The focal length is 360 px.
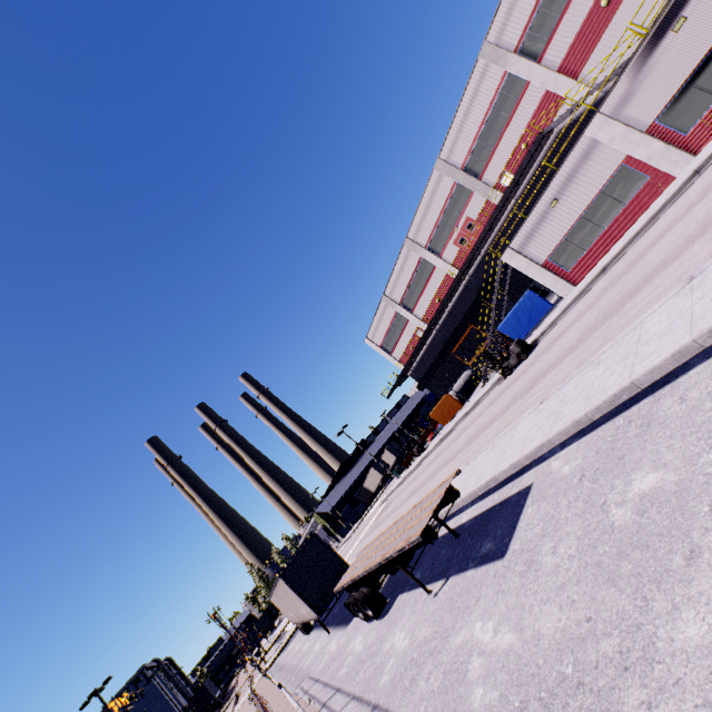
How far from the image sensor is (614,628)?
13.5 ft

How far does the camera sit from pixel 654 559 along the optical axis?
429 cm

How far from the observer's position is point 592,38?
22203 millimetres

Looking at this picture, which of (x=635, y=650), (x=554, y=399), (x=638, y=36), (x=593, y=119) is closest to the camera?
(x=635, y=650)

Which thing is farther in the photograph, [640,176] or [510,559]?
[640,176]

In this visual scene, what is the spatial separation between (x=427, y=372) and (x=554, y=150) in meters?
25.3

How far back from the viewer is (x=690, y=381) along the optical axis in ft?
19.9

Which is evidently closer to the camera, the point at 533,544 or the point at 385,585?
the point at 533,544

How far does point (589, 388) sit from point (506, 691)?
20.9 ft

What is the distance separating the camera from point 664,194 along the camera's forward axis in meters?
17.0

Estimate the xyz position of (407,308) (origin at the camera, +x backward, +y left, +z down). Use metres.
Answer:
(-42.44, -6.17, -5.64)

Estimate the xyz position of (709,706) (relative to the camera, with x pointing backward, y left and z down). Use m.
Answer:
(-2.72, -2.70, 2.68)

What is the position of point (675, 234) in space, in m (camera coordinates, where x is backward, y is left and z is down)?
(-11.91, -10.70, -4.08)

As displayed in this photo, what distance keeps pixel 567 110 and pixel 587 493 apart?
25814 millimetres

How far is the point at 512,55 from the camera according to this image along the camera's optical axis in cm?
2469

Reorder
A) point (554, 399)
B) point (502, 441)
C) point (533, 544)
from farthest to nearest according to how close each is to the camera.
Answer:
1. point (502, 441)
2. point (554, 399)
3. point (533, 544)

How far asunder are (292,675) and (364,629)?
10.4m

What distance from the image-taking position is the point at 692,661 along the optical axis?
3.08m

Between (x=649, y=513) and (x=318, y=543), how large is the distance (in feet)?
56.0

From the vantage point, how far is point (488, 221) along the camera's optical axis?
28.5 metres

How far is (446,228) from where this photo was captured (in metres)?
34.4

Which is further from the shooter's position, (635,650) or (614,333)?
(614,333)

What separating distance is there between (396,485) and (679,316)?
39.5 metres
